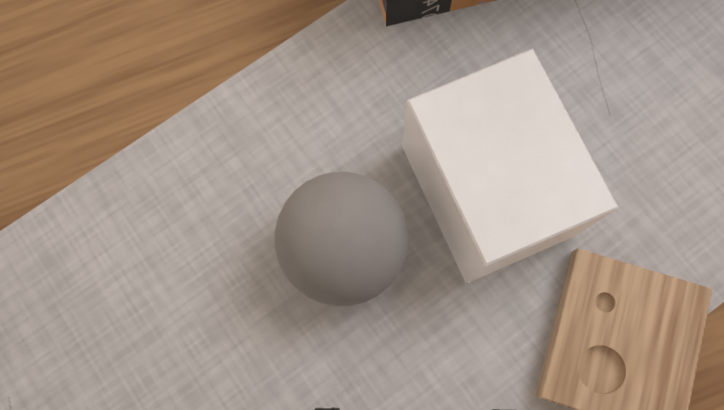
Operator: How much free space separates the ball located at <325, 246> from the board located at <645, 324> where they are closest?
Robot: 0.072 m
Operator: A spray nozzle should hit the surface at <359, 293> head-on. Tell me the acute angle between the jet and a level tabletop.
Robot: 24 degrees
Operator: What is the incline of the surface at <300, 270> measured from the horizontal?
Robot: 51 degrees
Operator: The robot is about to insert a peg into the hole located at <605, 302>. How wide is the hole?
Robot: 0.008 m
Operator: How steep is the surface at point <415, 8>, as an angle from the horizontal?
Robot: 90 degrees
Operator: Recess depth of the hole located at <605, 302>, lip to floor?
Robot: 0.003 m
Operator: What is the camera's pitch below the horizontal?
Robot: 77 degrees
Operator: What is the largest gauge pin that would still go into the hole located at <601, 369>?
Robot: 0.020 m
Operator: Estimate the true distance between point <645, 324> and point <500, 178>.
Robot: 0.097 m
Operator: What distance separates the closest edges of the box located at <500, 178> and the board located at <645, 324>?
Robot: 0.006 m
